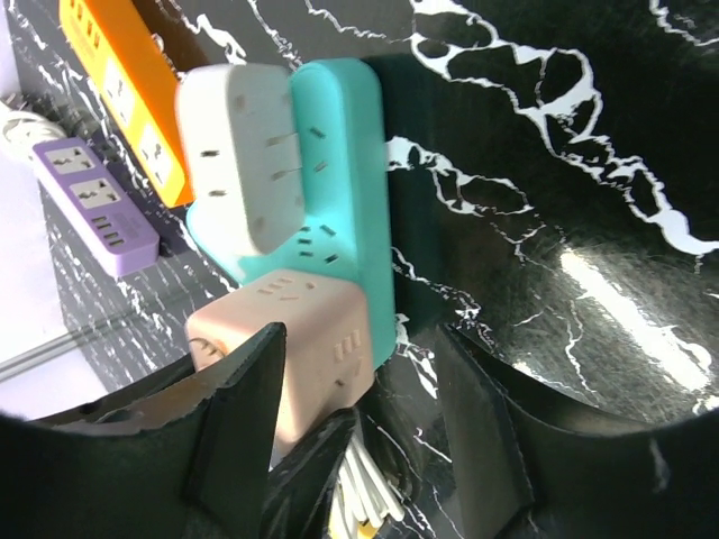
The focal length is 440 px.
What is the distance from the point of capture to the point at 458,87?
168 mm

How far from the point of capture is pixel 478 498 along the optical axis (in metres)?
0.091

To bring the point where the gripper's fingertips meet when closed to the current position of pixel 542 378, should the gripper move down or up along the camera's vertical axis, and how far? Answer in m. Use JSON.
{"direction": "down", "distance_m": 0.027}

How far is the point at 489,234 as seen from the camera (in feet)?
0.604

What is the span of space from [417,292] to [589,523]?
173mm

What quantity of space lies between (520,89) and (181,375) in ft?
0.604

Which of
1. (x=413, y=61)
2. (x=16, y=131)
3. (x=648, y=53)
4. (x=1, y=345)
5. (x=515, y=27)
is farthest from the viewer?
(x=1, y=345)

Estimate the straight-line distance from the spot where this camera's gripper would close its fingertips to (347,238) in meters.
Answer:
0.052

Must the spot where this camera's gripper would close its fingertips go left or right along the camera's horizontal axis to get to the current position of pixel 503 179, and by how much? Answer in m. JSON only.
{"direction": "right", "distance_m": 0.056}

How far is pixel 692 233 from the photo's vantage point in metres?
0.137

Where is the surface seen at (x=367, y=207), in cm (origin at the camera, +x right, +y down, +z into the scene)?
(0.2, -2.9, 19.0)

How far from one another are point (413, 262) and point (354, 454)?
147mm

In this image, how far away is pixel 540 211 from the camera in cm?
16.6

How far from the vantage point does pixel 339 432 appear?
173 mm

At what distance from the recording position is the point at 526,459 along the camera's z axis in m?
0.063

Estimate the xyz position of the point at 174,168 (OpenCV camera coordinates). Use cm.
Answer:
(-12.1, -6.7, 27.9)

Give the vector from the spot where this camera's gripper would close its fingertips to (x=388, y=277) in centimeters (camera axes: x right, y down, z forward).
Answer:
(1.3, -1.8, 6.6)

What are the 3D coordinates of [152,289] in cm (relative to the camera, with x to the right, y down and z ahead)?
(-23.7, 1.7, 49.1)

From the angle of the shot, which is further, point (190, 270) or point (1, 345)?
point (1, 345)

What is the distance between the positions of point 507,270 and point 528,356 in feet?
0.136

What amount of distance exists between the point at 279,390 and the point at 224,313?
0.054m

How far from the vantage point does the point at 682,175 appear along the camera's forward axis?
13.2 centimetres

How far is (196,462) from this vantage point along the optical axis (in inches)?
2.78

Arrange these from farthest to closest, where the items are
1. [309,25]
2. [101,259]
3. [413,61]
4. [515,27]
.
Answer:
[101,259] > [309,25] > [413,61] > [515,27]

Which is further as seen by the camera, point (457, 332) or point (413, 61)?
point (413, 61)

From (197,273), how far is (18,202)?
18.18 inches
